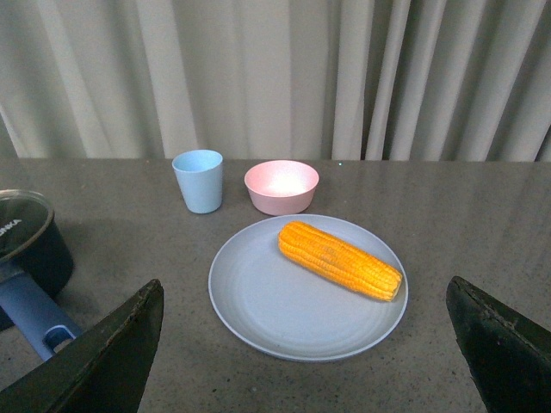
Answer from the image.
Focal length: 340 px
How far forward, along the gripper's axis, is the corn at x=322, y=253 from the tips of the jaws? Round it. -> Roughly 0.25 metres.
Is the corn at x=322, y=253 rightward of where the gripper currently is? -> yes
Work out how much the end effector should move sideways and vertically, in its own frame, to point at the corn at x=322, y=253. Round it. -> Right 0.05 metres, then down 0.17 metres.
